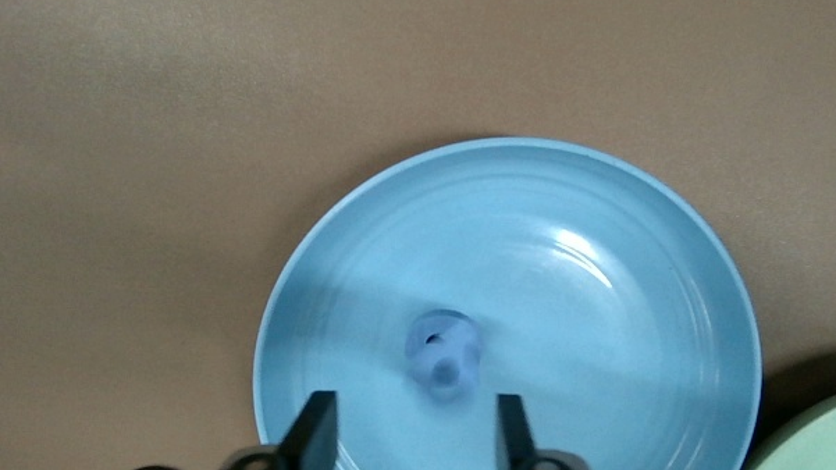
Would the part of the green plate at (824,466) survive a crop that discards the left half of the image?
yes
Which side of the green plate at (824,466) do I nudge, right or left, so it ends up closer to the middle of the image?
right
